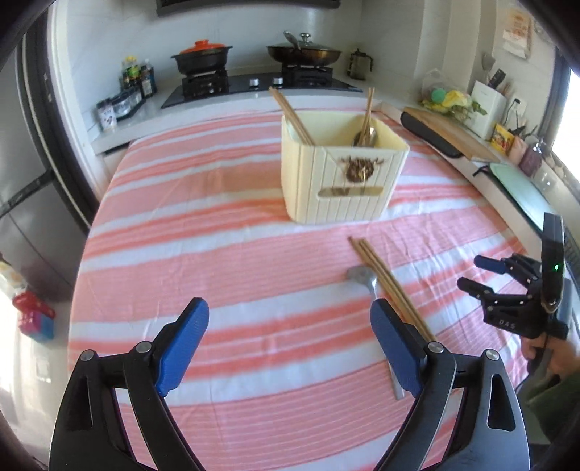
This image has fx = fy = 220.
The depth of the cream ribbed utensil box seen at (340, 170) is 25 centimeters.
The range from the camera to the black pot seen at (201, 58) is 57 centimeters.
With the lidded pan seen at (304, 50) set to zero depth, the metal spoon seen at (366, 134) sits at -28 centimeters.
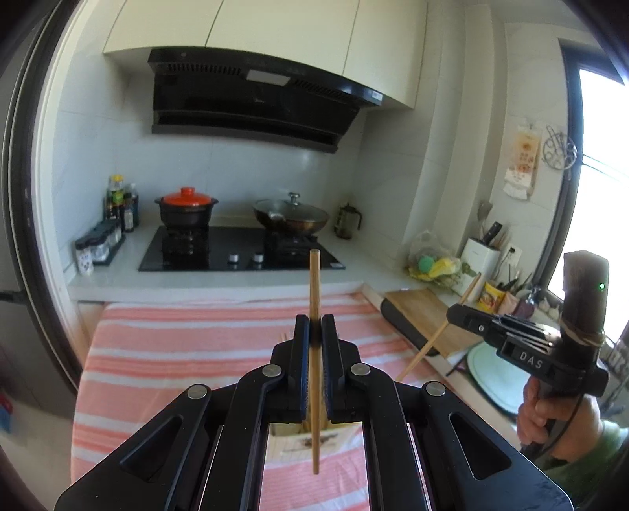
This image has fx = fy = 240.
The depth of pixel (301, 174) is 121 centimeters.
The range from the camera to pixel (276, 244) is 96 centimeters.
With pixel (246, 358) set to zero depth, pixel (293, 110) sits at 38 centimeters.
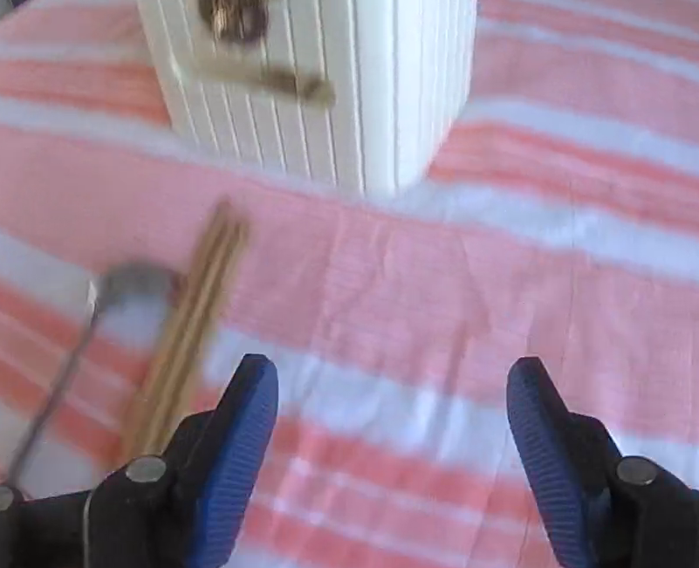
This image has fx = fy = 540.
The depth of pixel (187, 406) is 20 centimeters.
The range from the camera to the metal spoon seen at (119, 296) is 24 centimeters.
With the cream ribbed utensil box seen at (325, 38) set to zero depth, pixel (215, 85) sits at 5 centimeters.
